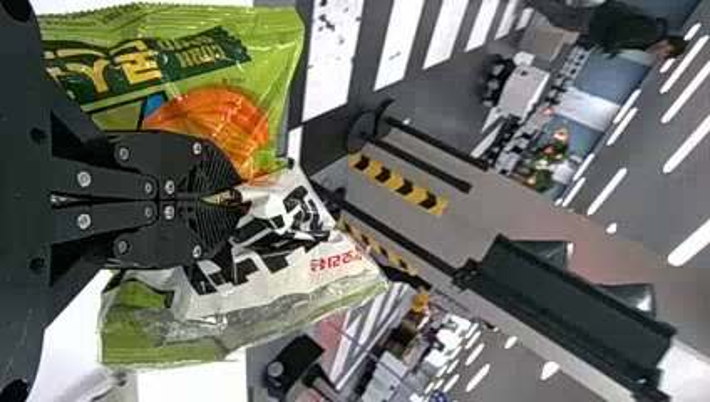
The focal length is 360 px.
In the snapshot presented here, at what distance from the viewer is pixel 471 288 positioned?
5.162 ft

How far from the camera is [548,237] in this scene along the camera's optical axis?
2.449m

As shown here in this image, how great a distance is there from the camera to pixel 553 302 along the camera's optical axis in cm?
149.0

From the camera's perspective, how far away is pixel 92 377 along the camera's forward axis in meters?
0.596

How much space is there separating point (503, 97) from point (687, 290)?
134.44 inches

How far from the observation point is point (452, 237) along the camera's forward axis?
97.76 inches

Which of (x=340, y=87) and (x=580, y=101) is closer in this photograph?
(x=340, y=87)

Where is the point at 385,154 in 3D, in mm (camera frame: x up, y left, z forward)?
(333, -231, 2728)

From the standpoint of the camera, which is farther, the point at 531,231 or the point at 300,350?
the point at 300,350

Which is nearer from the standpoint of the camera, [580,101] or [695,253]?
[695,253]

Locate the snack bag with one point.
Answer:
[275, 250]

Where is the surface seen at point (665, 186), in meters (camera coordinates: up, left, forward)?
(0.166, -4.077, 4.724)

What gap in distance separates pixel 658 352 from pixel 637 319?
0.130m

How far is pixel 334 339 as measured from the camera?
5.469 m

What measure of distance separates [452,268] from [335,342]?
14.918 ft

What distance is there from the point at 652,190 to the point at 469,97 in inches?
116.44

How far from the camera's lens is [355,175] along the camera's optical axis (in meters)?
2.790

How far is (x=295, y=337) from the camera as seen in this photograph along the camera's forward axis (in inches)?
148.21
